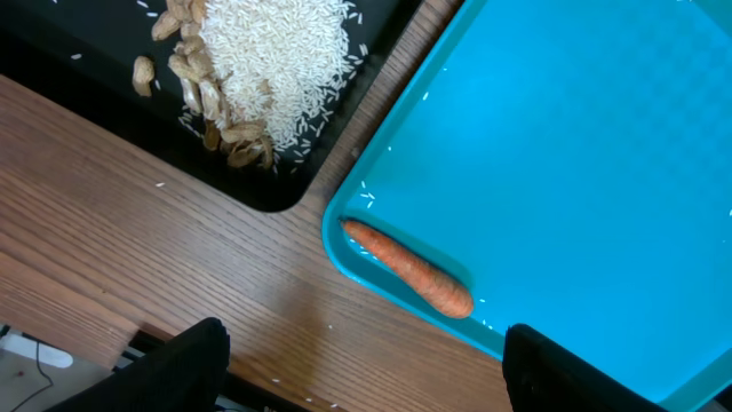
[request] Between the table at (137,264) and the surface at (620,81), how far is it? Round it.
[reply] ~39 centimeters.
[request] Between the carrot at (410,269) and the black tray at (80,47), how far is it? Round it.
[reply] ~27 centimeters.
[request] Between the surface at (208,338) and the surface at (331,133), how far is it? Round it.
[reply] ~19 centimeters.
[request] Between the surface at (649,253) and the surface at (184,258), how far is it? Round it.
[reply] ~39 centimeters.
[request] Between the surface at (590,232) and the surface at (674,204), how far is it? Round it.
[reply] ~7 centimeters.
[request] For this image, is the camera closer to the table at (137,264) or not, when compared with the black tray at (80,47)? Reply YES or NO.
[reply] NO.
